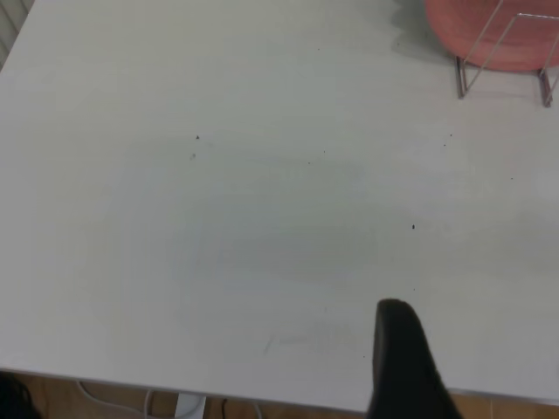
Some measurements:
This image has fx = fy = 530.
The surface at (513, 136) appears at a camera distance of 50.7 cm.
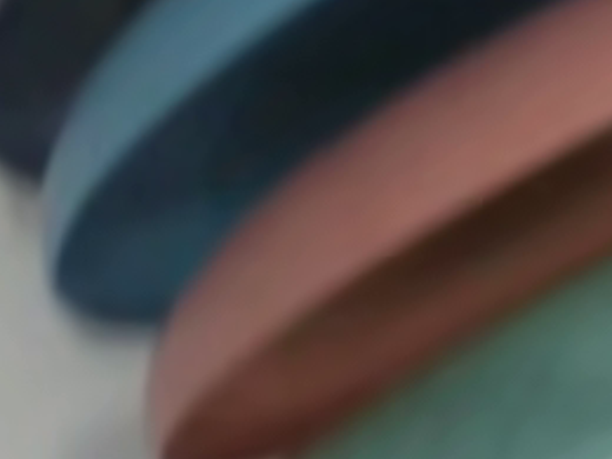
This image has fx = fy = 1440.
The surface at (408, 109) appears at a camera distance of 18.8 cm.
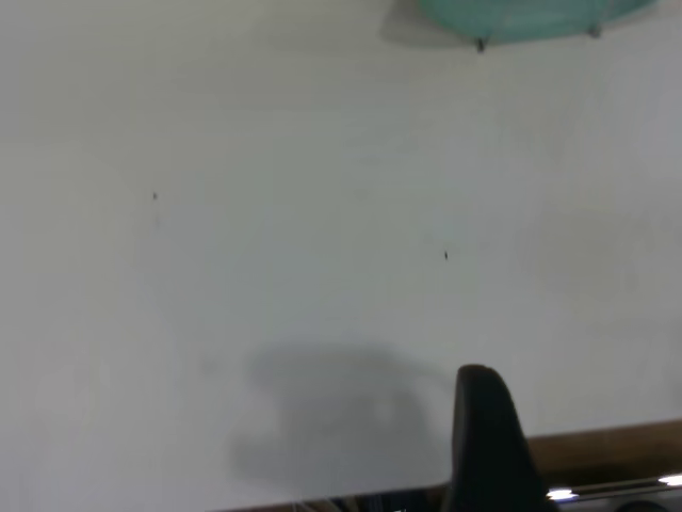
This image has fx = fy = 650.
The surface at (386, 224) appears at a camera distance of 47.3 cm.
